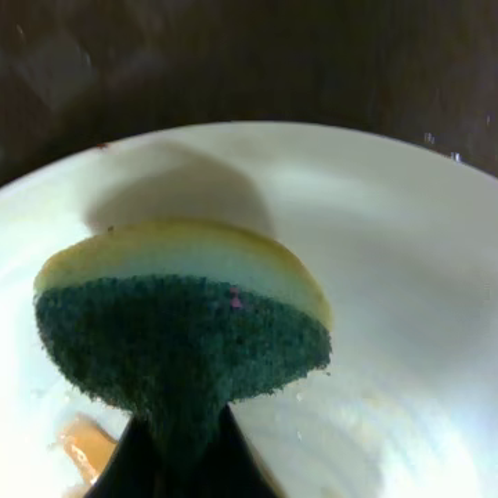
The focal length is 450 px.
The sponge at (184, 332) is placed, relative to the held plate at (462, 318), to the left in this shot.
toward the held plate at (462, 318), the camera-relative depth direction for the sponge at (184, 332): farther
